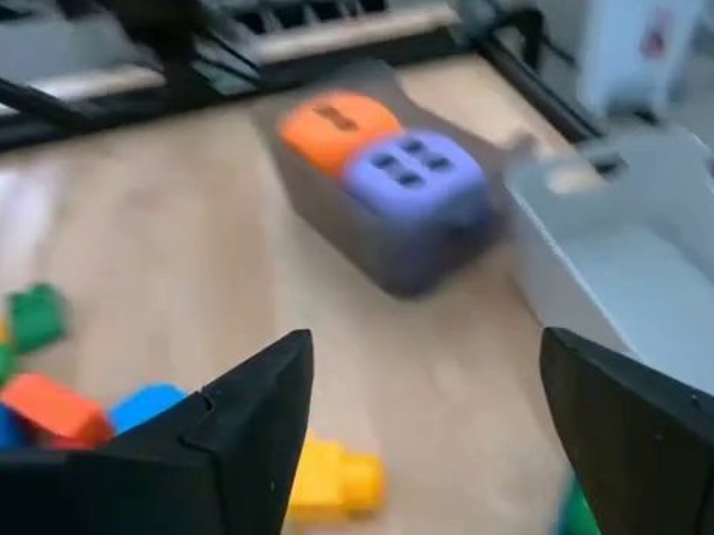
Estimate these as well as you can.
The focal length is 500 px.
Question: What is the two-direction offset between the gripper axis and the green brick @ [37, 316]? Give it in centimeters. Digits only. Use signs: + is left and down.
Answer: [26.0, 10.6]

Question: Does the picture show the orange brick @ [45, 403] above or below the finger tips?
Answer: below

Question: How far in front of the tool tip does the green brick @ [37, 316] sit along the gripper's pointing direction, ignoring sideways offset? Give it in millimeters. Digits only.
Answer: 227

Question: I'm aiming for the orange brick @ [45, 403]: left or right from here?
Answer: left

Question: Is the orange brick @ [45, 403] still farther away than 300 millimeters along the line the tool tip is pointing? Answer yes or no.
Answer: no

